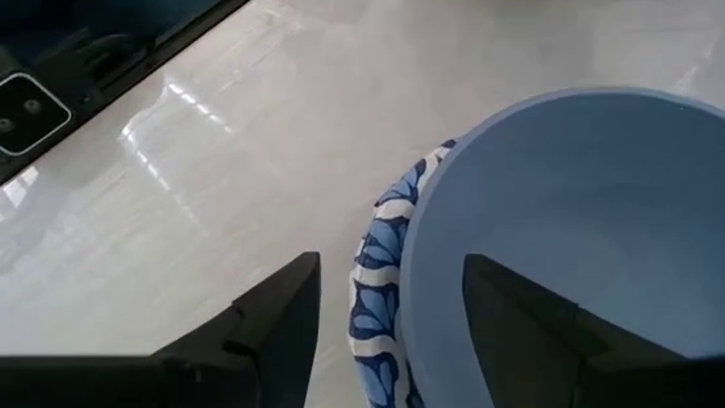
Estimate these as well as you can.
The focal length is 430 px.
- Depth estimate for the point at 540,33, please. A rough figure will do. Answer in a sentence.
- The point at 540,33 sits 291 millimeters from the camera.
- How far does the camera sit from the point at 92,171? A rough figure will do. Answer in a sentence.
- The point at 92,171 lies at roughly 270 millimeters from the camera.
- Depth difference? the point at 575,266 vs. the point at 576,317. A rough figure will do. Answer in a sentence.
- The depth offset of the point at 575,266 relative to the point at 576,317 is 126 millimeters.
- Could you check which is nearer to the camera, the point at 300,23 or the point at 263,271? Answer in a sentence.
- Looking at the point at 300,23 and the point at 263,271, what sits nearer the lens is the point at 263,271.
